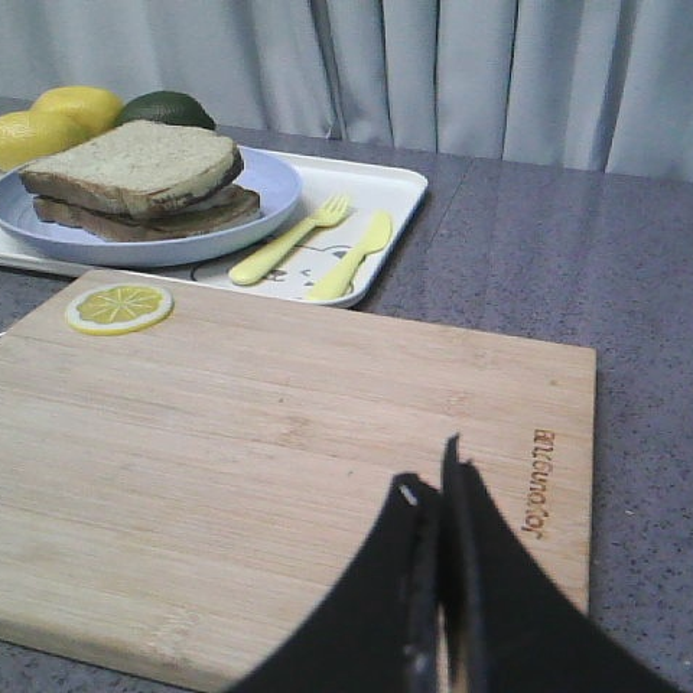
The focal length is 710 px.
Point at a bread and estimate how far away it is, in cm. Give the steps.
Position in the image: (145, 169)
Edge pixels: (58, 199), (232, 141)
Size in the image = sqrt((232 - 58)^2 + (199 - 141)^2) = 183 px
True size ≈ 12.8 cm
Depth = focal length * true size / size in the image = 710 * 12.8 / 183 = 49.7 cm
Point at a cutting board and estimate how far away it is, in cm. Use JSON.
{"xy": [179, 477], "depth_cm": 31.6}
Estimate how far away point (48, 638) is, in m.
0.256
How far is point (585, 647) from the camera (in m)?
0.067
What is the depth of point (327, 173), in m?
0.682
